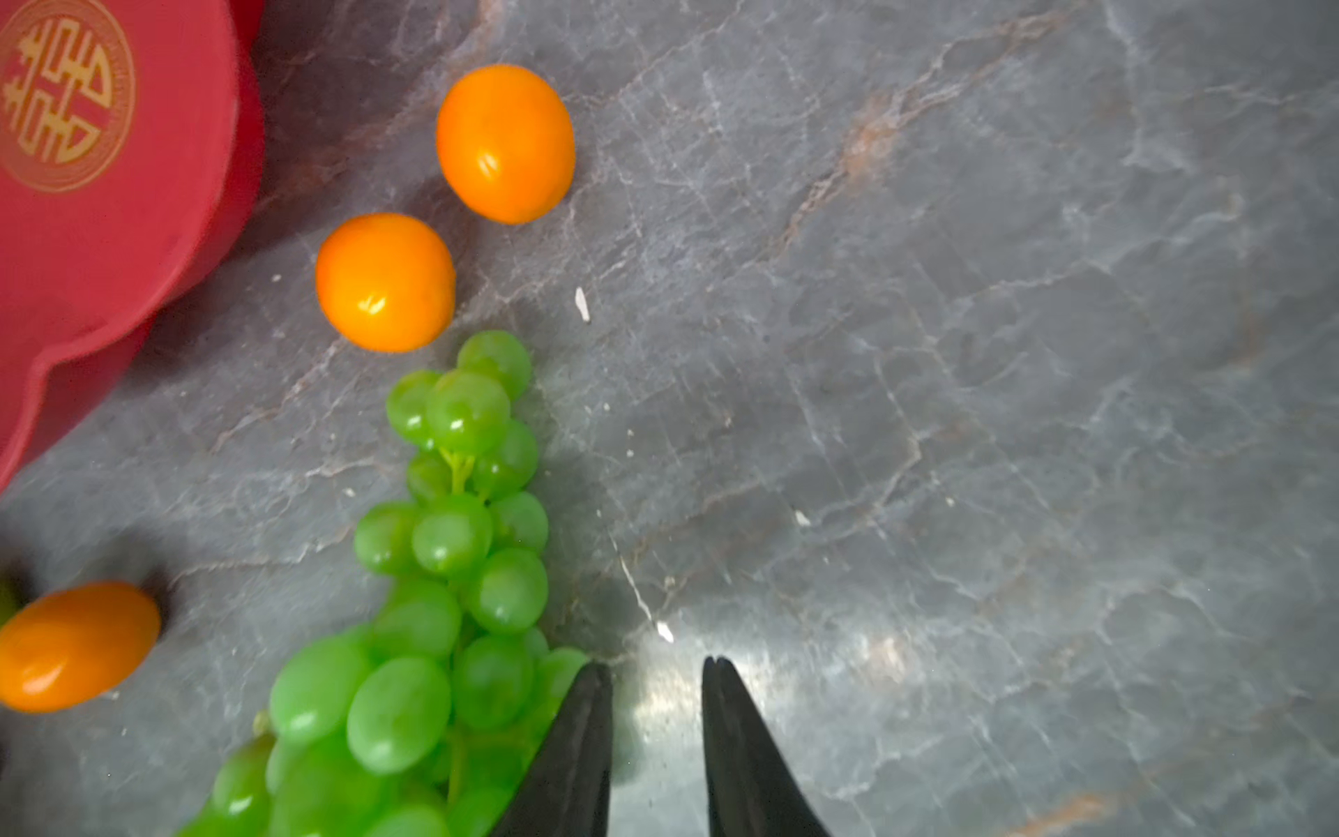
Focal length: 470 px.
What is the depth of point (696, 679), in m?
0.132
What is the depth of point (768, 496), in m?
0.128
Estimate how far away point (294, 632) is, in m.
0.148
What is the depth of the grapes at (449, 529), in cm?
10.2
